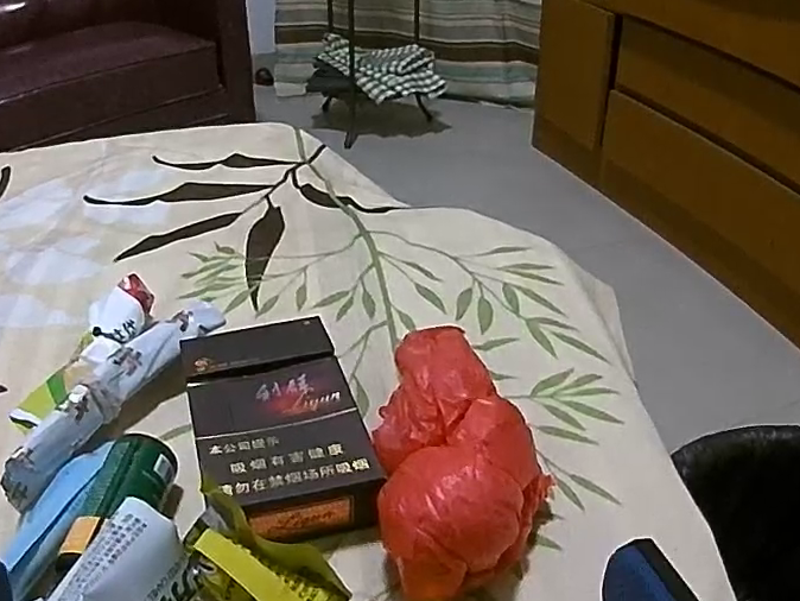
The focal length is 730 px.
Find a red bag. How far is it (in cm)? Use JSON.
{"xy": [454, 472], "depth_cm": 19.1}
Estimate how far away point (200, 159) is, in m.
0.500
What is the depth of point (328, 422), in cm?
23.7
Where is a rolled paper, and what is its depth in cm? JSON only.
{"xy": [102, 388], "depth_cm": 25.7}
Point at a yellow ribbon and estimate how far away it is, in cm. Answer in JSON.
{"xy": [293, 590], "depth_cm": 19.0}
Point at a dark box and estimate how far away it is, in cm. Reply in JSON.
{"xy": [280, 436], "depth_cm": 23.2}
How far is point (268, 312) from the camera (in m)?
0.323
